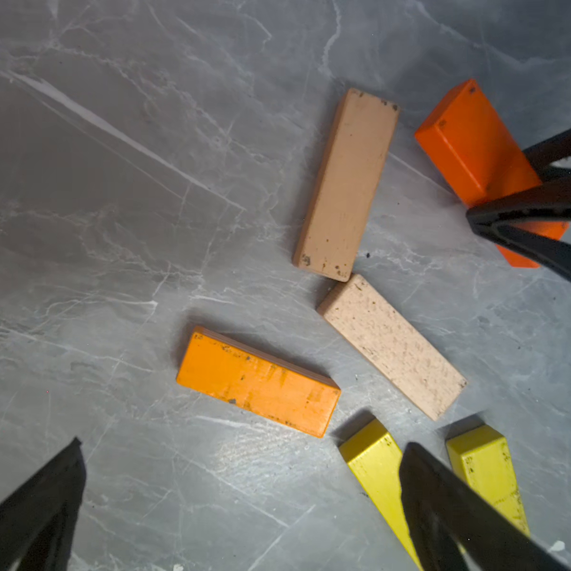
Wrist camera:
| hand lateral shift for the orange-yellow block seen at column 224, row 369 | left by 1.1 cm |
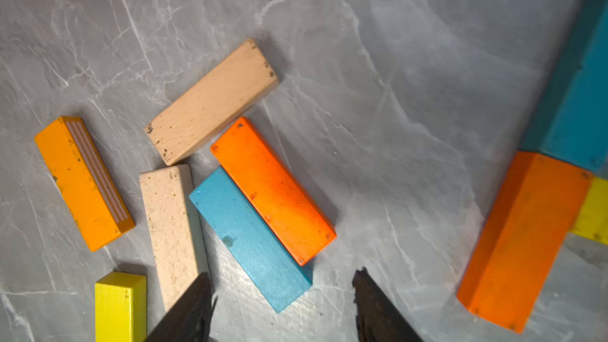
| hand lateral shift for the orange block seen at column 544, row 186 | right by 13.8 cm |
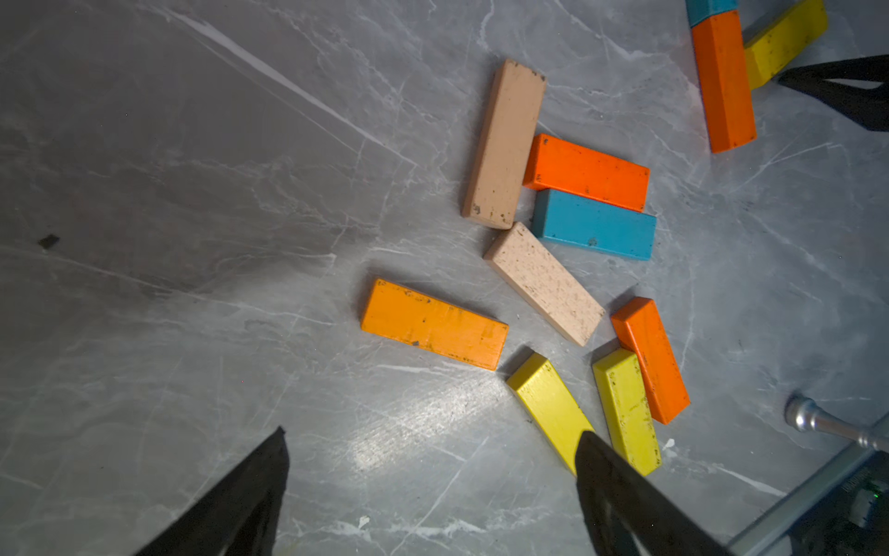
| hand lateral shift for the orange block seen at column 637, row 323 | right by 14.2 cm |
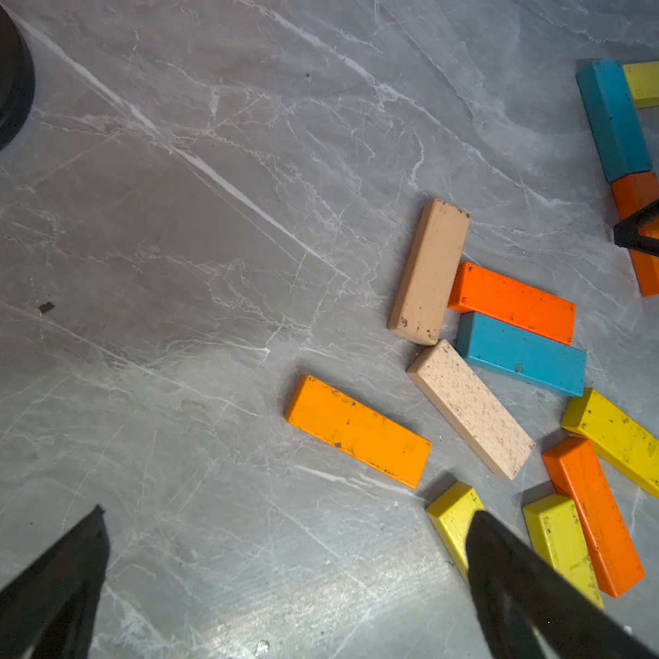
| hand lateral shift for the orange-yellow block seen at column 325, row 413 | right by 2.0 cm |
